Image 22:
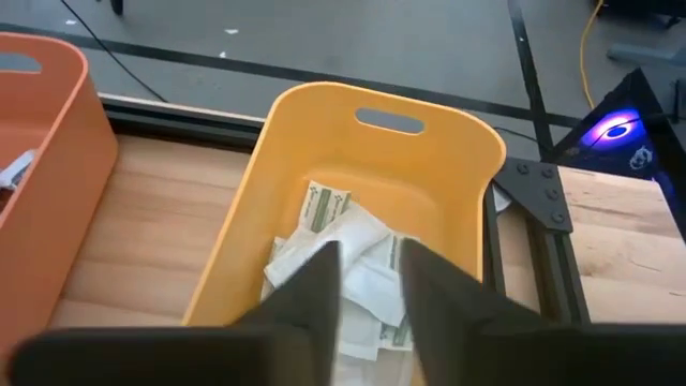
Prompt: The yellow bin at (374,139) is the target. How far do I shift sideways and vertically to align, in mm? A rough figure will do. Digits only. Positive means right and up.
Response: (14, 5)

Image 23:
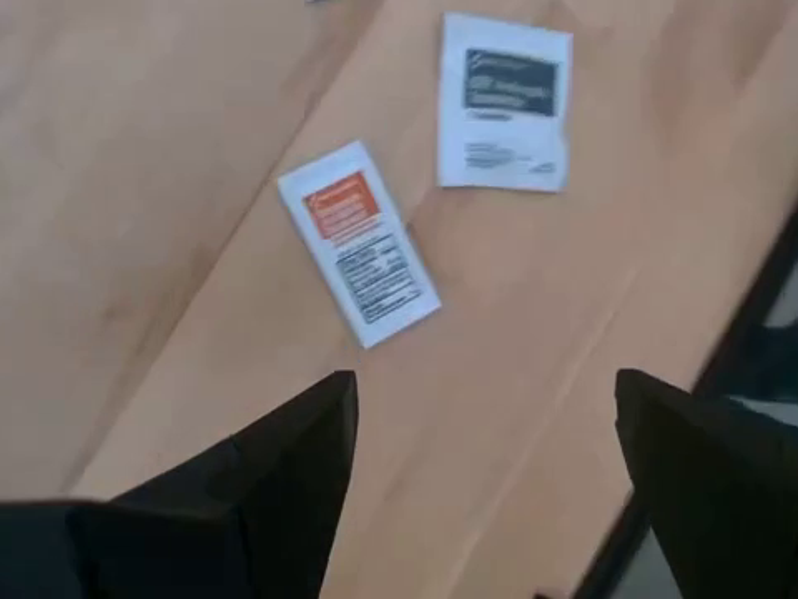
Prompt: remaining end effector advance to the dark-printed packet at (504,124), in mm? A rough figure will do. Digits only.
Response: 106

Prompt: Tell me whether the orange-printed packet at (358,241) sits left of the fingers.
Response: Yep

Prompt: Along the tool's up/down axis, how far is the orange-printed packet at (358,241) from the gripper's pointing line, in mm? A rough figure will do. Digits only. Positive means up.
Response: 13

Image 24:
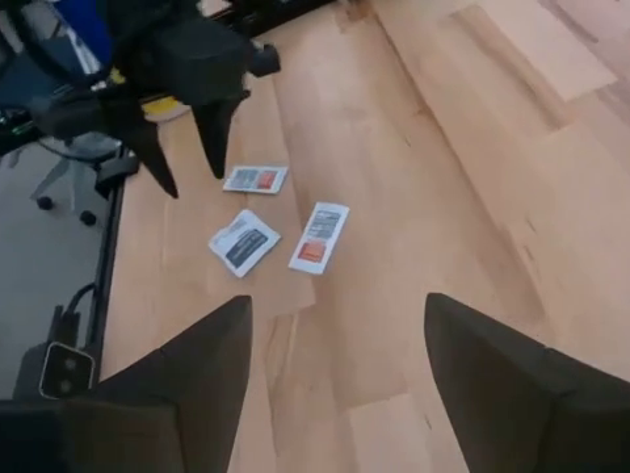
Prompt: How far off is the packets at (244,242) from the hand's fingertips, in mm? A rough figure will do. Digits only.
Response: 270

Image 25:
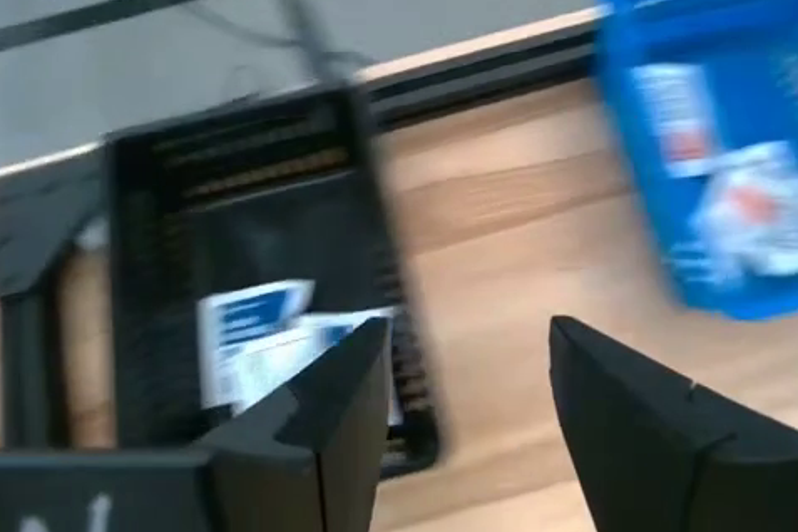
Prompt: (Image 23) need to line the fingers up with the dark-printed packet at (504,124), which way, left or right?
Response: right

